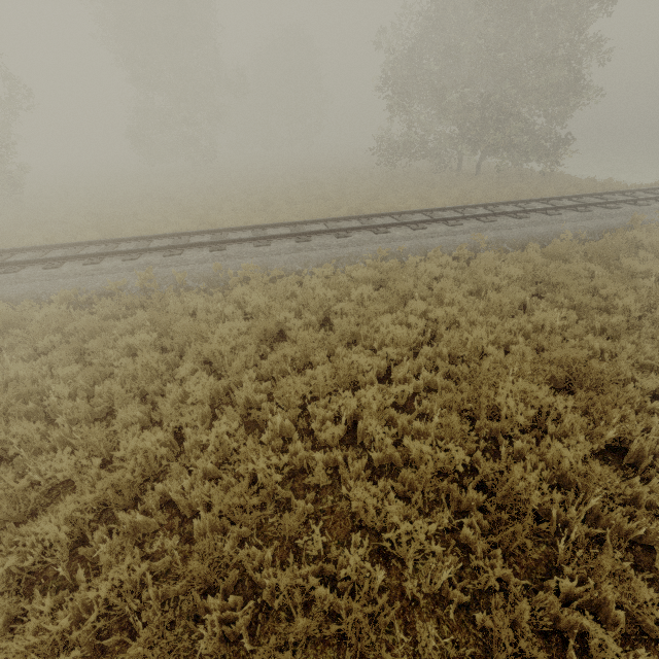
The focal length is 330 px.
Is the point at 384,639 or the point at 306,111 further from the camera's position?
the point at 306,111

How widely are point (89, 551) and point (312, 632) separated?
2.46 metres

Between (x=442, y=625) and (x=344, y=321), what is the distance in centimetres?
491

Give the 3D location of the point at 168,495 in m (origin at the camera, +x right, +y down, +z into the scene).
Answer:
(-2.03, 2.10, 4.15)

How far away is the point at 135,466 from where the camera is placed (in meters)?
4.35

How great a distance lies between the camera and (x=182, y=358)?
6160mm

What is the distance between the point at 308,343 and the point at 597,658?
5016mm

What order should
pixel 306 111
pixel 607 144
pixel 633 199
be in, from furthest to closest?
1. pixel 607 144
2. pixel 306 111
3. pixel 633 199

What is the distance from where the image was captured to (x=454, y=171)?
23.7 meters

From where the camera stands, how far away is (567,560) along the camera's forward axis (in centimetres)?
324

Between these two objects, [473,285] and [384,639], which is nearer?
[384,639]

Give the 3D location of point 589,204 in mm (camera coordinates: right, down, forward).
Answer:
(10424, -5016, 13211)

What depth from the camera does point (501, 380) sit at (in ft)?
17.0

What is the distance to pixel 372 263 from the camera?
972 centimetres

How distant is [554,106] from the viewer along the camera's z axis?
19.8 metres

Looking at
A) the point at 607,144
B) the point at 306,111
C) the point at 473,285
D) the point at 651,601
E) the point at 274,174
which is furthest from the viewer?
the point at 607,144

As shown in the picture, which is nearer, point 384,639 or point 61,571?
point 384,639

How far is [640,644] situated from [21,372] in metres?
9.04

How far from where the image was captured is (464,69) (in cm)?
2058

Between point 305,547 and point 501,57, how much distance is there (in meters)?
23.8

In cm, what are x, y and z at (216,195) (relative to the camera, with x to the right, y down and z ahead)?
(-761, -907, 2225)

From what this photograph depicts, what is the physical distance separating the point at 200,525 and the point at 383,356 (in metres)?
3.84
